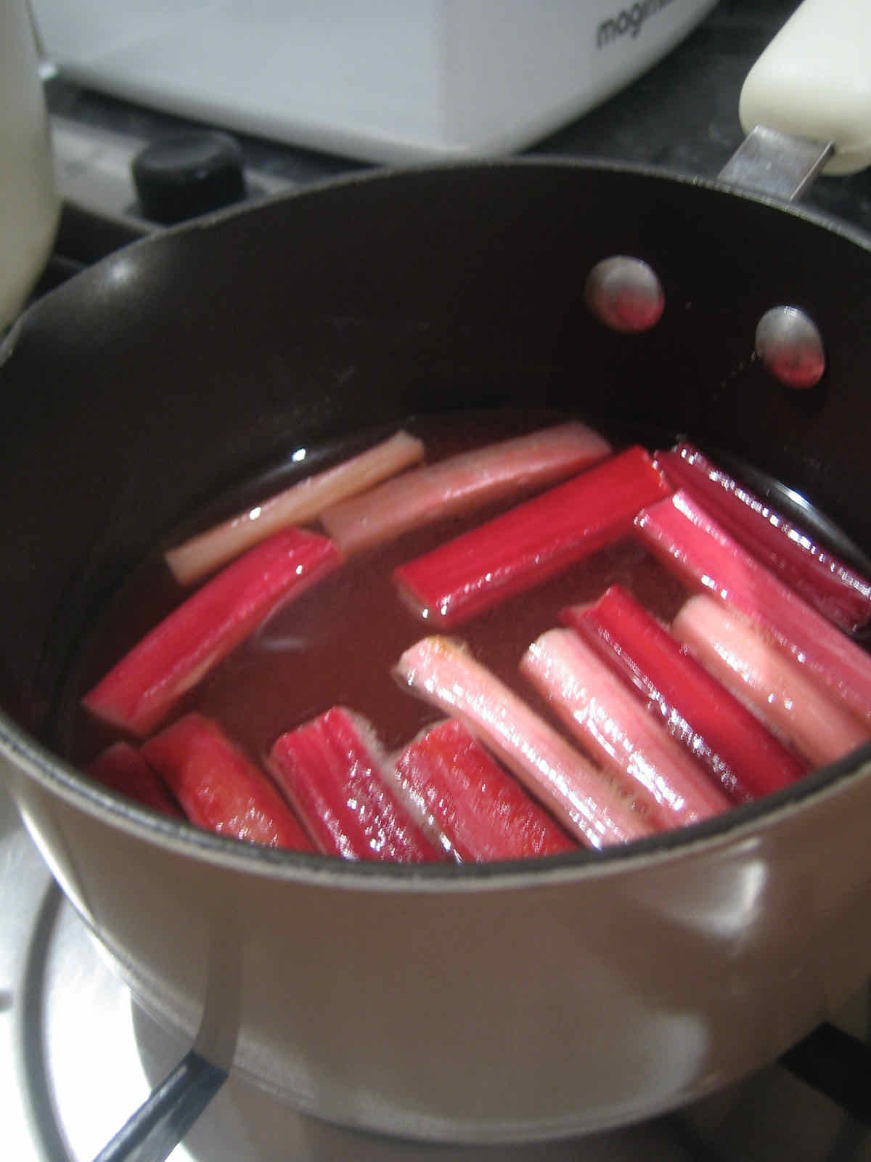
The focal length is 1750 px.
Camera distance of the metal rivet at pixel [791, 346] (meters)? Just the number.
0.327

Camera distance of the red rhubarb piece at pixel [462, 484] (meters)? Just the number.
0.350

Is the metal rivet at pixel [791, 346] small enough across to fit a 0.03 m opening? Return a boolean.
true

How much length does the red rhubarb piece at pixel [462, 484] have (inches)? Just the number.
2.3

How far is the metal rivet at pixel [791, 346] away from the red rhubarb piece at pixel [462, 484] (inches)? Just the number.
2.7

